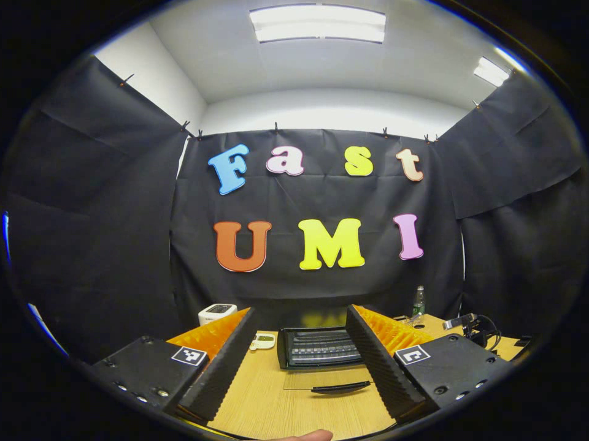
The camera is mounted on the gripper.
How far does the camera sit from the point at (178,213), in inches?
37.0 in

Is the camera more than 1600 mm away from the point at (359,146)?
No

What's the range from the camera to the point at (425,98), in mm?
1571 mm

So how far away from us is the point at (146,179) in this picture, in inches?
29.2 in

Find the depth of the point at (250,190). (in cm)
102.5 cm

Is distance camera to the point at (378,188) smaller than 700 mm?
No

